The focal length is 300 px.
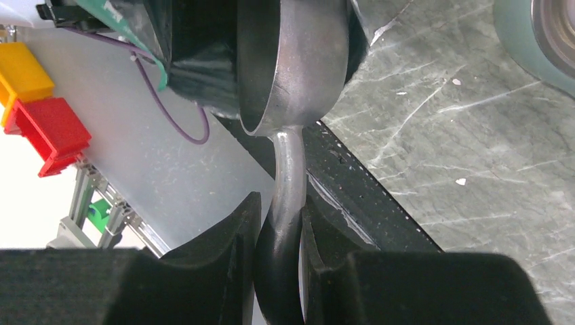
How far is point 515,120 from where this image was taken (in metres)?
0.27

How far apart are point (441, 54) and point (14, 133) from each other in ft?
2.72

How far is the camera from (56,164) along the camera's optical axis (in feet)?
2.04

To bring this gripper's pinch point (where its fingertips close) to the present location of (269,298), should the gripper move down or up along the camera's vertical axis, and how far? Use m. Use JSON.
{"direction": "down", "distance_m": 0.031}

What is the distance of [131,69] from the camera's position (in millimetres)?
478

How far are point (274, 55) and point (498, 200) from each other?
308mm

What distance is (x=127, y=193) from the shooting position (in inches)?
25.75

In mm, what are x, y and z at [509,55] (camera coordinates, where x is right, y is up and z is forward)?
(188, 92, 253)

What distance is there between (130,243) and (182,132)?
45.5cm

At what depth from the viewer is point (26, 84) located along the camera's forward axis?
56.6 centimetres

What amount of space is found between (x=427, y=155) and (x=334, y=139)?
107mm

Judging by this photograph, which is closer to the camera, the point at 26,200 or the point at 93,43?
the point at 93,43

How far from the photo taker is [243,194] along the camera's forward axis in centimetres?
47.5

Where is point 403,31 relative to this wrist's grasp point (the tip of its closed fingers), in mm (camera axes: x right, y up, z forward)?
(112, 144, 133)

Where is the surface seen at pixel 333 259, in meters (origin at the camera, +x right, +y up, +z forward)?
(0.010, -0.024, 0.071)

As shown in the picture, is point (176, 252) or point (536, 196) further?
point (536, 196)

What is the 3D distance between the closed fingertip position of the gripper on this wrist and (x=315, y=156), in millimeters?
239

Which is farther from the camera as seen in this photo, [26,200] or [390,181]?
[26,200]

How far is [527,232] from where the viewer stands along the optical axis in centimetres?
30.4

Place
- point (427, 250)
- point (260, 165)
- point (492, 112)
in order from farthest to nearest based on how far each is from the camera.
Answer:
point (260, 165) > point (427, 250) > point (492, 112)

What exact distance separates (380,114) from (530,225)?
0.19 meters

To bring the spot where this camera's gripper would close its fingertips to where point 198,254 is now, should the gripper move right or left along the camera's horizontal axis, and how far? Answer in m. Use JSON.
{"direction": "left", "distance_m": 0.017}

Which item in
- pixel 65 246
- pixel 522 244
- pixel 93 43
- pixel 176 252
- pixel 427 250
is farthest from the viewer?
pixel 65 246

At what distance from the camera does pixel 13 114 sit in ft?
1.88

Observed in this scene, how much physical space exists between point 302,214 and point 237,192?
1.242 ft

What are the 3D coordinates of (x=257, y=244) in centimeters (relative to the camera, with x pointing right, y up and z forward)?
(-1.4, -3.3, 11.6)

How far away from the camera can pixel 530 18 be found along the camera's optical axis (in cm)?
19.9
